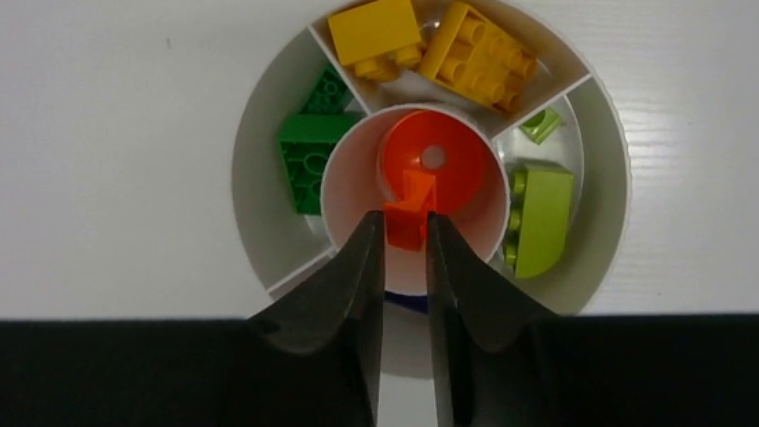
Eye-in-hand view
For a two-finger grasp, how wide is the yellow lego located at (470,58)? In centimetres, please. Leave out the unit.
3.1

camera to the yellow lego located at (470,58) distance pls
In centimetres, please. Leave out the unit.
21.0

